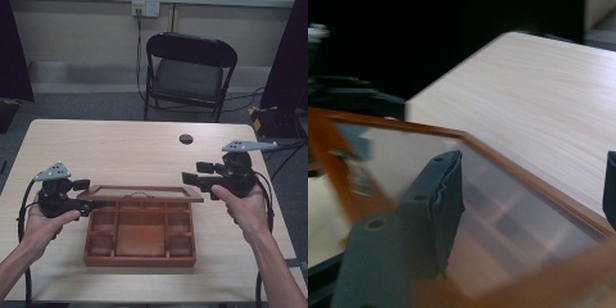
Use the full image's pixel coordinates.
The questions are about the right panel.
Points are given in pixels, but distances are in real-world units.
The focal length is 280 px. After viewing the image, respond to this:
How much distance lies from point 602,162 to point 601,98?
0.430 ft

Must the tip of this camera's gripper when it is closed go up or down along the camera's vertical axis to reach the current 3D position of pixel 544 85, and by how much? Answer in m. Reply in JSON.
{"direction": "up", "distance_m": 0.131}

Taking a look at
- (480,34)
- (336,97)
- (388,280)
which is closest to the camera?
(388,280)

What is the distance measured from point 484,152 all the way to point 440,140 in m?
0.06

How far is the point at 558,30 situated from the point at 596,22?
0.52 meters

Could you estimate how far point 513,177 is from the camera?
31.1cm

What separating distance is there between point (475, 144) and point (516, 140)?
90 millimetres

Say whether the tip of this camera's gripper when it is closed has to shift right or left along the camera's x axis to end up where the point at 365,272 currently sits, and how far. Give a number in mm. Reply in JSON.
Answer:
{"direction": "left", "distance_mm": 46}

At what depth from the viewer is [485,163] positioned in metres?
0.33

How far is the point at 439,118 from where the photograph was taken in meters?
0.54

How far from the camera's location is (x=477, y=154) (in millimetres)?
350

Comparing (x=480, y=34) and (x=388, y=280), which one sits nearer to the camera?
(x=388, y=280)

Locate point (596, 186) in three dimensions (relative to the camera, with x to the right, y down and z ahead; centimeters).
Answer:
(16.2, 4.0, 31.7)

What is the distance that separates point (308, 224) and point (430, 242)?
1.573ft

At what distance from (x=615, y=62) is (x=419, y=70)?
2.726 feet

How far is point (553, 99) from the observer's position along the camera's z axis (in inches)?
17.87

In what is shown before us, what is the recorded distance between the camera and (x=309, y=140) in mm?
219

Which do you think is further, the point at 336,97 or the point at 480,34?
the point at 480,34

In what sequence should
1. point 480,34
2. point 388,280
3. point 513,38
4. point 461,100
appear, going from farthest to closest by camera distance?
1. point 480,34
2. point 513,38
3. point 461,100
4. point 388,280

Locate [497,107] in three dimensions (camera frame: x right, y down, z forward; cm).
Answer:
(6.5, -8.4, 49.8)

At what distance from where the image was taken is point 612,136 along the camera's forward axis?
1.163 feet

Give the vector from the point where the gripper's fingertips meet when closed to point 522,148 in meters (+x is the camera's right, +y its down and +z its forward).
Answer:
(0.063, -0.015, 0.298)

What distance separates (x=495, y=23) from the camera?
121.4cm

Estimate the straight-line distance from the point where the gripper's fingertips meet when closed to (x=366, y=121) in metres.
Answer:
0.22

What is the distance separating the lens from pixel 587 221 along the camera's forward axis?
24.5cm

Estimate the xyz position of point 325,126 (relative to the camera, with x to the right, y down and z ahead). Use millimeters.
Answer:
(-109, -23, 249)
